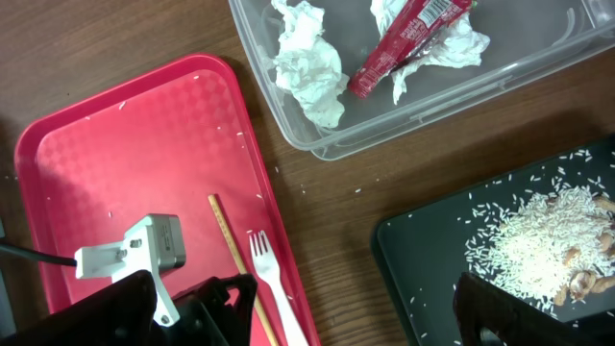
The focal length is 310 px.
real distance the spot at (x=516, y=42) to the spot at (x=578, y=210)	17.3 cm
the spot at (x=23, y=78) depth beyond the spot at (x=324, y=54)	9.4 cm
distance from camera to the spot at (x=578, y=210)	29.3 cm
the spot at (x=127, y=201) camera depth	36.7 cm
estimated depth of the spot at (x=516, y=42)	30.8 cm
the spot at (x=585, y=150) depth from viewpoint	29.7 cm
